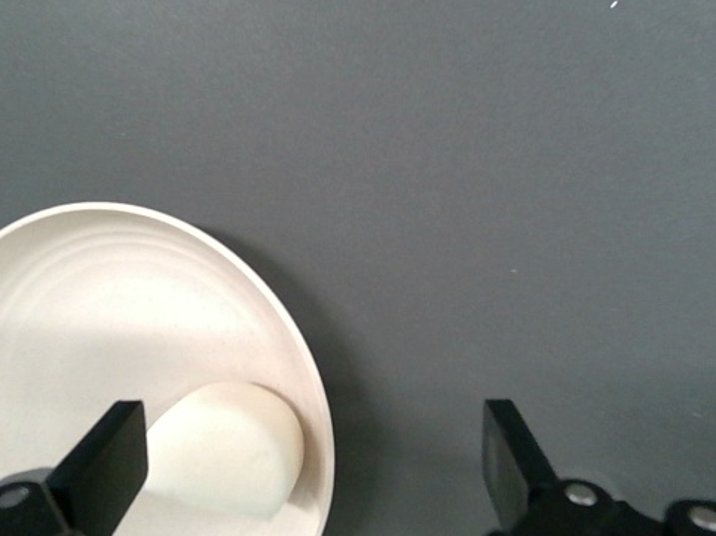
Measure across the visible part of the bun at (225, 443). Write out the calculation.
Actual size ≈ 5.0 cm
Endpoints: (216, 512), (235, 382)
Size in pixels = √((235 − 216)² + (512 − 382)²) = 131 px
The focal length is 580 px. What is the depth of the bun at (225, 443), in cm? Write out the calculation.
Distance from the camera = focal length × actual size ÷ size in pixels = 580 × 5.0 ÷ 131 = 22.1 cm
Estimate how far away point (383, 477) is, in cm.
24.9
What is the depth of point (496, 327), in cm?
23.6
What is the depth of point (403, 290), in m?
0.242
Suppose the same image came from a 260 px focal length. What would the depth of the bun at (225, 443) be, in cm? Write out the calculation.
Distance from the camera = focal length × actual size ÷ size in pixels = 260 × 5.0 ÷ 131 = 9.9 cm
